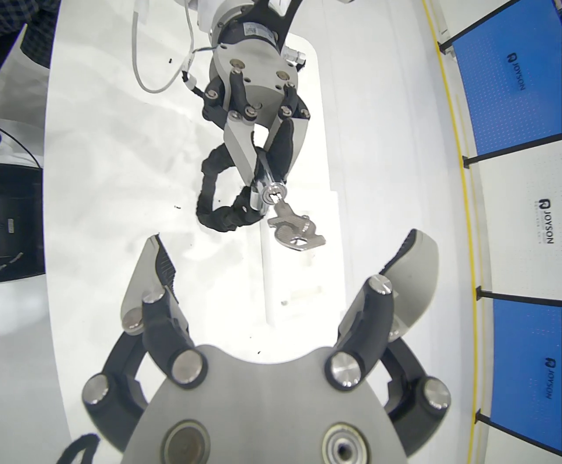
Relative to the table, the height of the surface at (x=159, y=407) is 38.7 centimetres.
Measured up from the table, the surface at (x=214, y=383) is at 38.9 centimetres.
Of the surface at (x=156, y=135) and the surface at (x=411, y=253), the surface at (x=411, y=253) is higher.
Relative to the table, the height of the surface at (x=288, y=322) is 4.1 centimetres.
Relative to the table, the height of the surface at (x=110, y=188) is 0.0 centimetres.
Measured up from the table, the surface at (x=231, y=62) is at 29.2 centimetres.
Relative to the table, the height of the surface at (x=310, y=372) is 39.9 centimetres.
